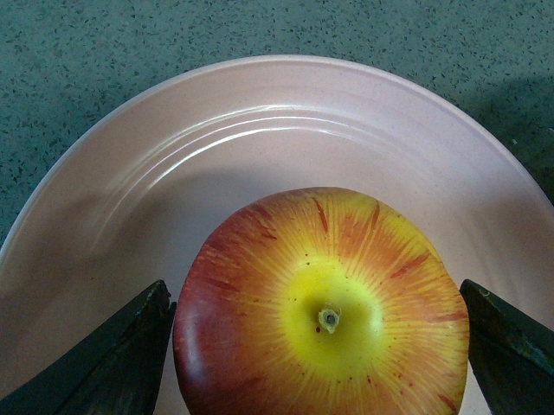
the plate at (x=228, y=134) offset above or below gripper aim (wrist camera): up 2.6 centimetres
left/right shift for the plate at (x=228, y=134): left 2.9 centimetres
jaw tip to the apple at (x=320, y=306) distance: 3.0 centimetres
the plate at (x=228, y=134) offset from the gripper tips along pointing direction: 6.3 centimetres
